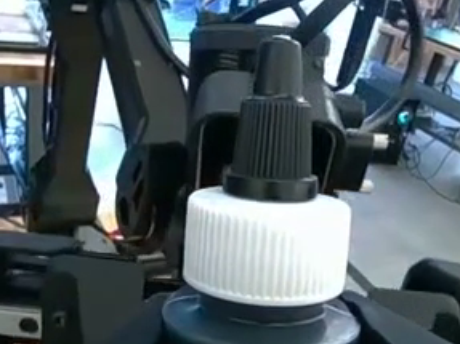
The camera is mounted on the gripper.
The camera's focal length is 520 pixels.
Sweeping a ruler's edge bottom-to-top across the picture, which object does it meet first, the small dark bottle @ (262, 332) or the white ribbed cap @ (266, 256)?
the small dark bottle
Using the usual image convention with the origin at the top-left corner, which has a smaller row index: the small dark bottle @ (262, 332) or the white ribbed cap @ (266, 256)?
the white ribbed cap
